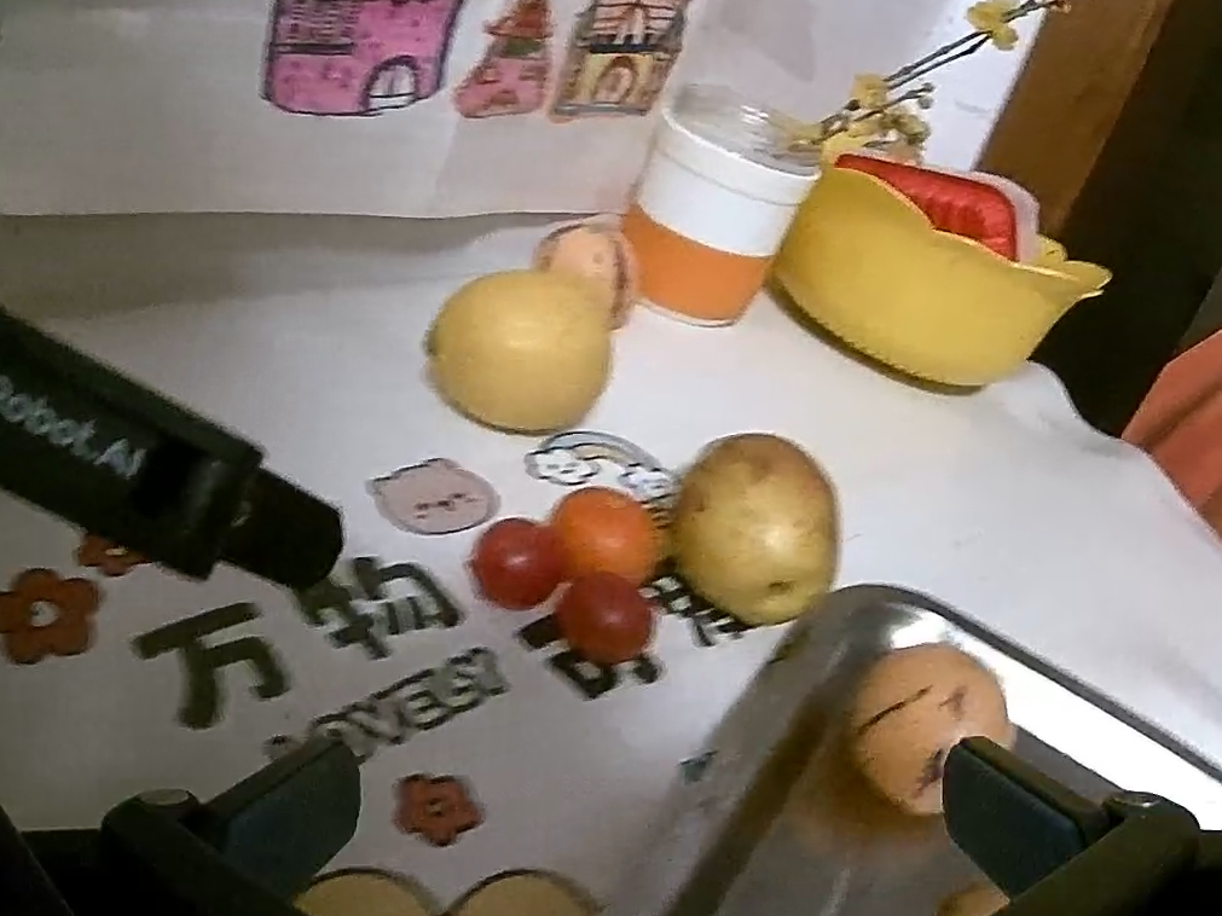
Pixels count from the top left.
To grasp the tan round fruit near 522,346, what opening width is needed? (Unit: meters) Roughly is fine.

roughly 0.06 m

Which object lies further away from the lens, the tan round fruit near 522,346 or the metal tray near 771,875?

The tan round fruit, it's more distant.

Planning a pinch grasp on the tan speckled fruit near 758,537: how wide is it? (Unit: meters) Roughly is fine.

About 0.05 m.

